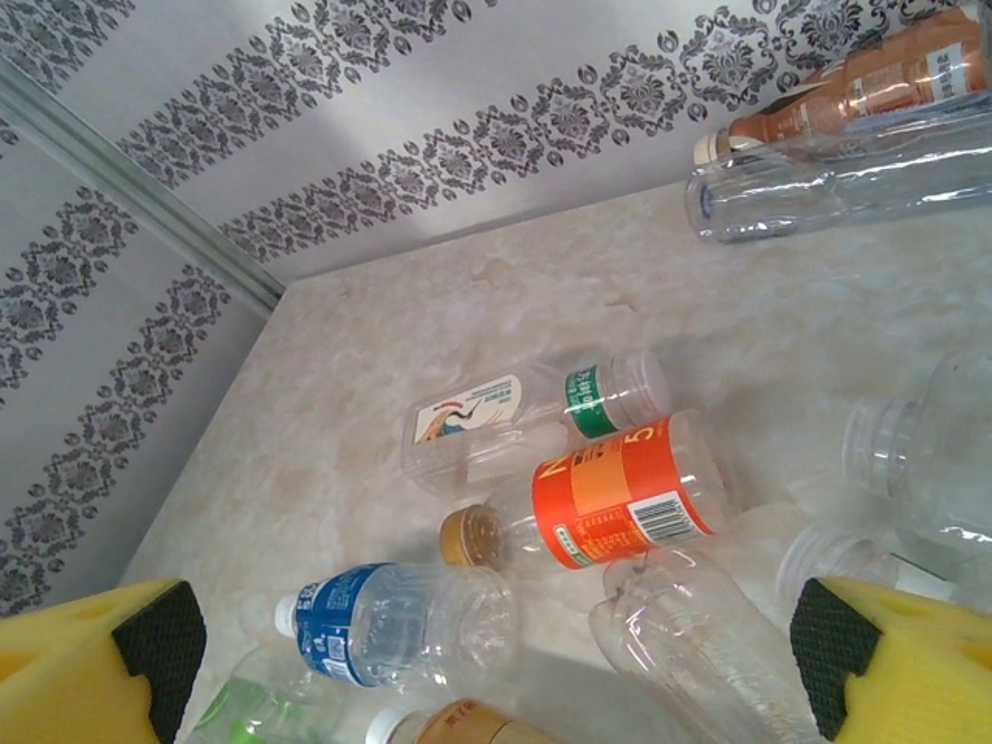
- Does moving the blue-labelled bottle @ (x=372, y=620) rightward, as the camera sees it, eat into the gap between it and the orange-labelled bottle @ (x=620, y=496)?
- Yes
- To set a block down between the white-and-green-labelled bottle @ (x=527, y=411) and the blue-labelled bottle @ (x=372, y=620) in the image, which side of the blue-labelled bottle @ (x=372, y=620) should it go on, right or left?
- Right
